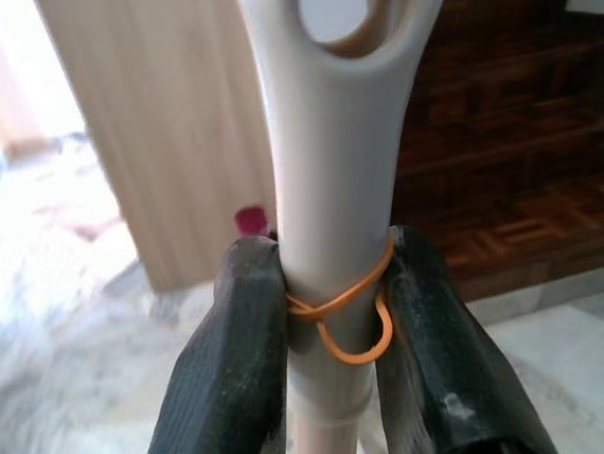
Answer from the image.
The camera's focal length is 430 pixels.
For this image, determine the depth of the handle at (332,212). No need to be exact. Tell me briefly.
The handle at (332,212) sits about 0.07m away.
Can you tell if the surface at (23,452) is more than 2m away from the camera?
No
How far back from the lens is the surface at (29,383)? No need to be exact. Tell me briefly.
About 1.14m.
Based on this photo, what's the distance between the surface at (75,282) and the handle at (332,212)? No need to be exact. Tell me briefly.
roughly 1.66m
what is distance of the surface at (302,388) to the camera
No need to be exact. Tell me briefly.
I'd say 0.09m.
Is distance camera to the surface at (114,388) smaller than 0.7m?
No
From this vantage point, how far off is the surface at (603,412)? No need to be exact. Tell me briefly.
0.89m or so.
